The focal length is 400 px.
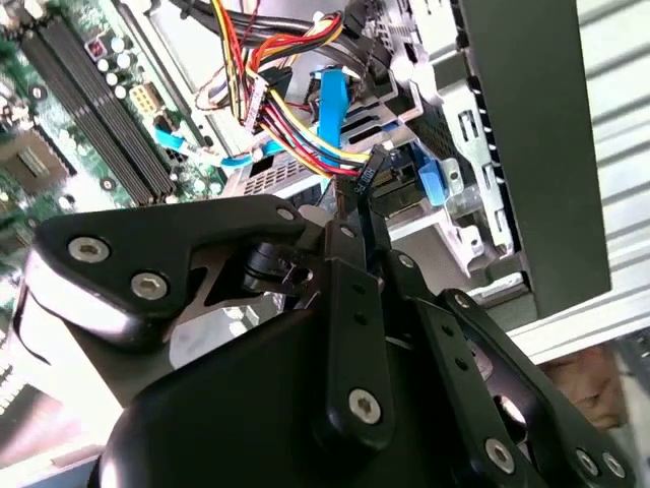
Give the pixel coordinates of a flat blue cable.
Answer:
[330, 102]

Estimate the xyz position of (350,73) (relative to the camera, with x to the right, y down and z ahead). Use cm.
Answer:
(1.7, -10.4, 24.7)

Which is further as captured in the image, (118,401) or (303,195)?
(303,195)

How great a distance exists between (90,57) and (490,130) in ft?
0.86

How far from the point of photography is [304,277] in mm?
111

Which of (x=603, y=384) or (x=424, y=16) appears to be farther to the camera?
(x=603, y=384)

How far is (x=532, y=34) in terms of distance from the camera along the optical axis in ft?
0.44

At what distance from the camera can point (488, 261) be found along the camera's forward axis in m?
0.19

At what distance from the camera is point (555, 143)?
15.4cm

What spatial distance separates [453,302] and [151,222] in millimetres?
84

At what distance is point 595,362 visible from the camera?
79.6 cm

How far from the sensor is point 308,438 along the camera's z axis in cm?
6.3

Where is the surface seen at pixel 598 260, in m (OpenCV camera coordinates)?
(0.127, 0.009, 0.183)

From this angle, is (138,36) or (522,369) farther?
(138,36)

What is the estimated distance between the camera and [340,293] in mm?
88

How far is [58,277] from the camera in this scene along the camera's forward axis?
0.212 feet

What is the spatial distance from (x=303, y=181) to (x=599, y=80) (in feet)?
0.93

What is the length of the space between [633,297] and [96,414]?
50.8 centimetres
